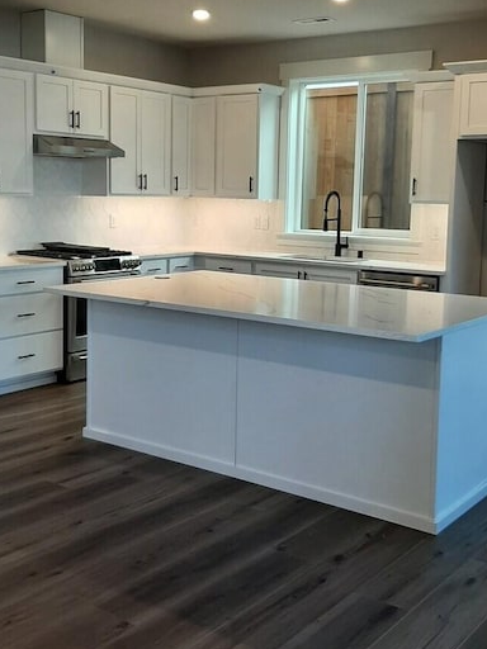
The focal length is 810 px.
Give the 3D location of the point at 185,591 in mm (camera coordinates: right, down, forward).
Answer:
(-208, 953, 2968)

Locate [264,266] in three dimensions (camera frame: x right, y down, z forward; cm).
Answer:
(17, -46, 649)

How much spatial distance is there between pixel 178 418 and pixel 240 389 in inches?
17.9

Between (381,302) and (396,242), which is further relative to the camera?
(396,242)

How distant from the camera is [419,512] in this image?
3553mm

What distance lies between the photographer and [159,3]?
5.48 m

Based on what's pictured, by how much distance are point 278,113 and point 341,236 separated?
1209 mm

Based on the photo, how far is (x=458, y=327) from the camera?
3366mm

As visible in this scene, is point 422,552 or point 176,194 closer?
point 422,552

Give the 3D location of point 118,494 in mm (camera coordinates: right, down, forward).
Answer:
(-587, 796, 3839)

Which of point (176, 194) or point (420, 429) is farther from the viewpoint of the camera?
point (176, 194)

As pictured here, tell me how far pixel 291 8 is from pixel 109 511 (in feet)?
12.2

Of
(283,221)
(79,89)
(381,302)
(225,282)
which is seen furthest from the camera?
(283,221)

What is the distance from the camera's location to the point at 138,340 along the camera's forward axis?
434cm

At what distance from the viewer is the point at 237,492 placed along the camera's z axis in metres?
3.92

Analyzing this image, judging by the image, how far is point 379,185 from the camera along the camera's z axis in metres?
6.69

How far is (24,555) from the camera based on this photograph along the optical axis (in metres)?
3.19

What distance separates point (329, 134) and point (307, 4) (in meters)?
1.62

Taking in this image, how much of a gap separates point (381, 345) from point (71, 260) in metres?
2.83

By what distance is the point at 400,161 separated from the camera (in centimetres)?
654

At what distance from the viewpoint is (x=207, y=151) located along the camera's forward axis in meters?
6.97

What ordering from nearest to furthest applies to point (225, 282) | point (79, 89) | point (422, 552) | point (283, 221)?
point (422, 552), point (225, 282), point (79, 89), point (283, 221)

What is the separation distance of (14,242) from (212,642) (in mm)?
4061
